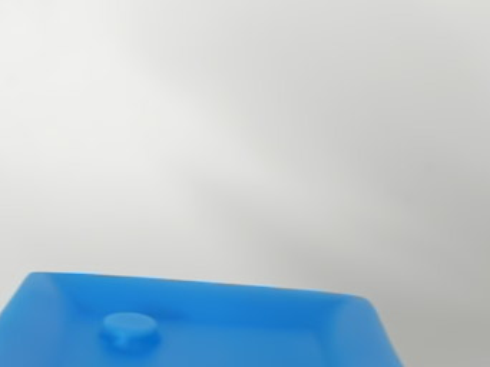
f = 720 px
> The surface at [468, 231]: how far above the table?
~0.0 inches
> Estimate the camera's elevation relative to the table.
~9.2 inches
